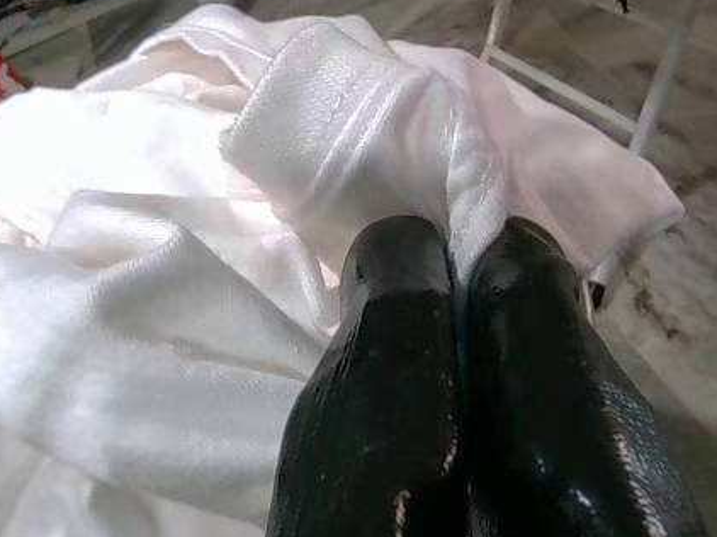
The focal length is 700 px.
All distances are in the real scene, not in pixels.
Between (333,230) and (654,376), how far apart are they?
0.838m

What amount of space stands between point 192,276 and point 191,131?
4.9cm

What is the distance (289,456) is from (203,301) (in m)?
0.048

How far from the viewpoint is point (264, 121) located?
0.105 m

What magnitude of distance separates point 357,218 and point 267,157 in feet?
0.059

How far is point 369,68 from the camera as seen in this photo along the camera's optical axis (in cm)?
10.1

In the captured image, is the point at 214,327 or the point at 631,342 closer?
the point at 214,327

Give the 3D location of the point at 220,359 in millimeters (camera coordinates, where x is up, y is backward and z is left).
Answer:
(-14, -106, 21)

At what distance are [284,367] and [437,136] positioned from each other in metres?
0.041

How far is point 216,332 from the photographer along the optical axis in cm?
10.7

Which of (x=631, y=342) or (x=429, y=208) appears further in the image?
(x=631, y=342)

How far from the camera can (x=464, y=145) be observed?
0.296 feet

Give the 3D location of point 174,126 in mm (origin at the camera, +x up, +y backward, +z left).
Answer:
(31, -151, 40)

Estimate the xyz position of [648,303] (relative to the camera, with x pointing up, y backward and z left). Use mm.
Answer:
(-47, -902, -387)

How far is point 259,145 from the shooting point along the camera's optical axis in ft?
0.346

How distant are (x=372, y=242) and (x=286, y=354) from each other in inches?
1.21

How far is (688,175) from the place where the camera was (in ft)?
3.329

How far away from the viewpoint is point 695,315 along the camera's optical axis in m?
0.873

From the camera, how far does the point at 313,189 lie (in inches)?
4.00

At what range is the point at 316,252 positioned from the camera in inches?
4.37
